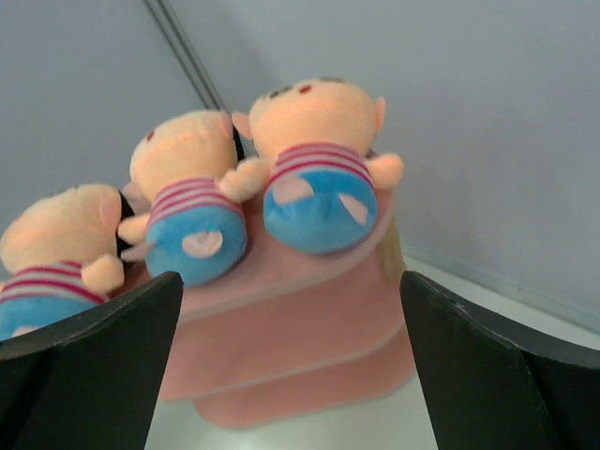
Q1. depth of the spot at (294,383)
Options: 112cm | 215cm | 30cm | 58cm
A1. 58cm

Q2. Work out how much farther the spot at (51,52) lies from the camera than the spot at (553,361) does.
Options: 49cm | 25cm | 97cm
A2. 49cm

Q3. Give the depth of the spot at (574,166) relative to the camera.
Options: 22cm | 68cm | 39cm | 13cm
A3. 39cm

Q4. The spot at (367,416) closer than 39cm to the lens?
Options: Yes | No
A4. No

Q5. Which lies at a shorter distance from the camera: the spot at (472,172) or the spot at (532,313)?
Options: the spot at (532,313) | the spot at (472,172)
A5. the spot at (472,172)

